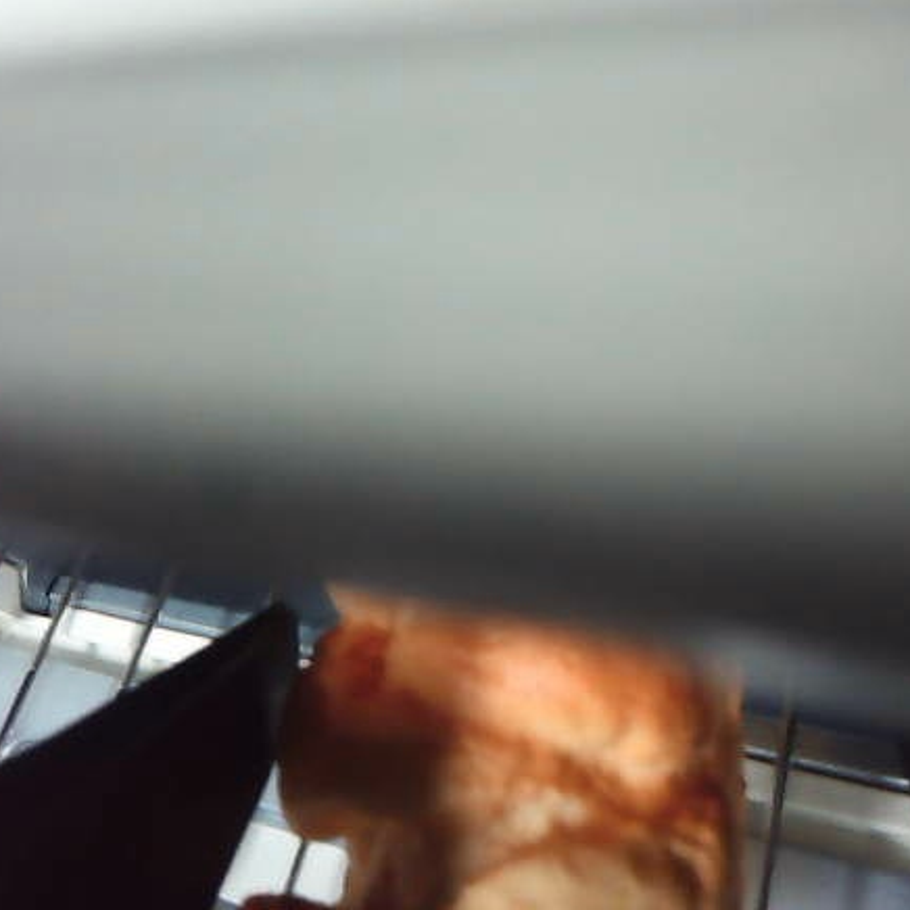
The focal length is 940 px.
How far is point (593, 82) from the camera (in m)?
0.129
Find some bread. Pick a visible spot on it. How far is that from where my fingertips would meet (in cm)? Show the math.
Where the fingertips would meet: pixel (593, 632), depth ≈ 12.3 cm
Bread: pixel (529, 764), depth ≈ 9.4 cm
Ahead = object depth − fingertip depth = 9.4 − 12.3 = -2.9 cm
Right of the fingertips ≈ -0.7 cm
Down from the fingertips ≈ 0.6 cm
Distance = √(ahead² + right² + down²) = √((-2.9)² + (-0.7)² + 0.6²) = 3.0 cm
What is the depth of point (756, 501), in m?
0.126
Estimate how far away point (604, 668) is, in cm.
9.5
